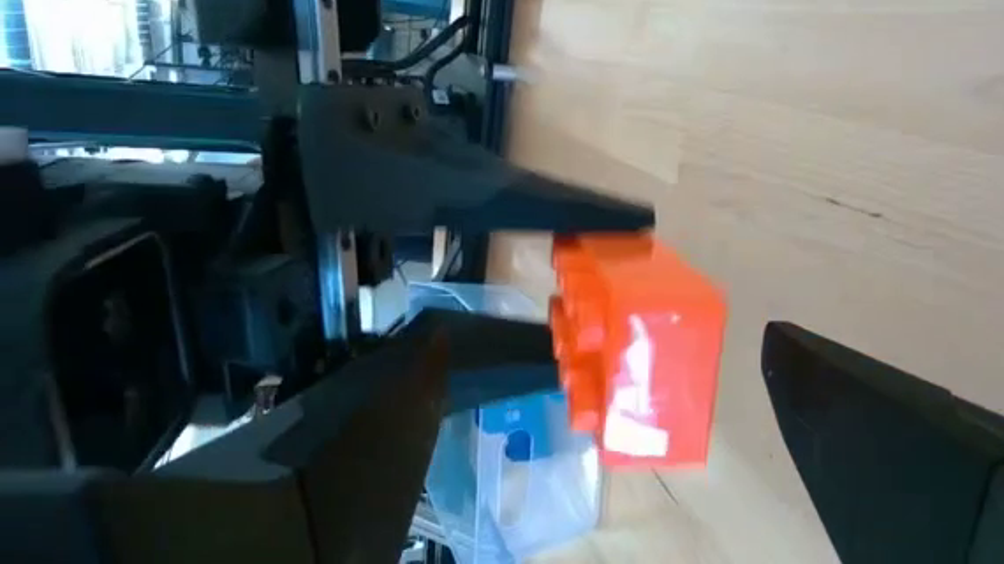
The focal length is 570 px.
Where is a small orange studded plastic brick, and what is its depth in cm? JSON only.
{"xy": [636, 311], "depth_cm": 9.6}
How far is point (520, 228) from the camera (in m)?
0.13
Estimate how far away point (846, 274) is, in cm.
19.1
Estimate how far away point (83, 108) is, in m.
0.31
